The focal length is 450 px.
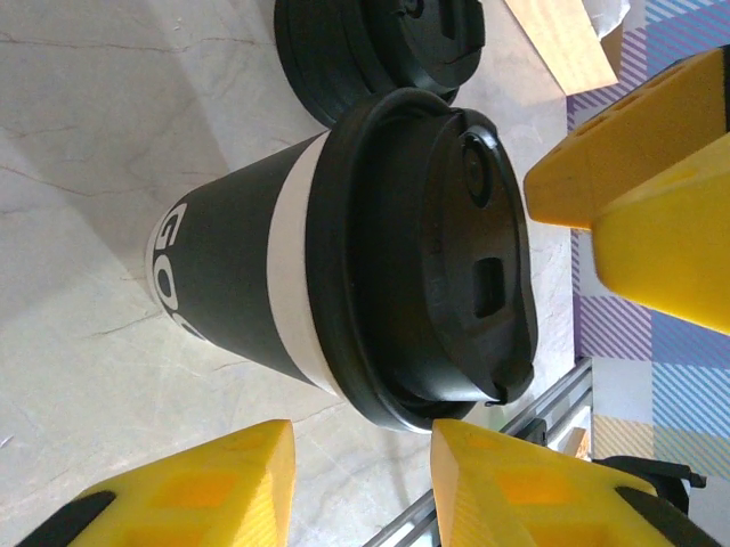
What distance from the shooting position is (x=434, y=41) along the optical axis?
0.204m

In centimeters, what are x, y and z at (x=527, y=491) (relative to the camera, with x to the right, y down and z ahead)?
(2.6, 3.4, 6.9)

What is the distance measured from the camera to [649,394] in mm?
603

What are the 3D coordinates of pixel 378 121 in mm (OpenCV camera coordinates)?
(4, -33, 97)

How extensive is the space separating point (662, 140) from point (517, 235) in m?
0.050

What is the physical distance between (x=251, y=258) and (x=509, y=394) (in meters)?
0.069

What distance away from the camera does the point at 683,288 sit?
0.221 feet

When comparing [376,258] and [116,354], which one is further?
[116,354]

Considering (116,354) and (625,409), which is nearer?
(116,354)

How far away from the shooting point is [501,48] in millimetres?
414

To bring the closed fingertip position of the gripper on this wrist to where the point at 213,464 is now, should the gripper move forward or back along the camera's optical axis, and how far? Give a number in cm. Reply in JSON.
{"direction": "back", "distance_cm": 2.2}

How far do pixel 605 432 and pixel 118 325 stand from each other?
0.690m

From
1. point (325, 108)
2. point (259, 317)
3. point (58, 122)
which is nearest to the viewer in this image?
point (259, 317)

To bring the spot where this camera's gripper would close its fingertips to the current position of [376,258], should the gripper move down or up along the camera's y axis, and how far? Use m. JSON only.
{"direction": "up", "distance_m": 0.038}

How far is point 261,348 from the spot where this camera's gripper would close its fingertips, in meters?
0.041

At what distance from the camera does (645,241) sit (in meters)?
0.070

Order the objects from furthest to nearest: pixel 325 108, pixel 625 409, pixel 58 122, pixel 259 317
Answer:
pixel 625 409 > pixel 325 108 > pixel 58 122 > pixel 259 317

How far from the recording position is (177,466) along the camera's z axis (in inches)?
2.78

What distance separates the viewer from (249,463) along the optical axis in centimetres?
7.1

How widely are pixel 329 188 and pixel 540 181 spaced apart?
0.081 meters

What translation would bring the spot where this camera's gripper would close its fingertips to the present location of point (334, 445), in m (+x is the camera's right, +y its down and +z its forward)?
(-0.014, 0.060, 0.158)

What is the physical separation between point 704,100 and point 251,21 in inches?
7.20

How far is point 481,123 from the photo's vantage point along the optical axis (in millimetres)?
111

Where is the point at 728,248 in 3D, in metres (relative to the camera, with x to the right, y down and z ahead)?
(0.051, -0.004, 0.061)

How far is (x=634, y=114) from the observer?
129 mm

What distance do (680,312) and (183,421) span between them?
0.176m

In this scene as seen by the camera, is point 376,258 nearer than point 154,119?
Yes
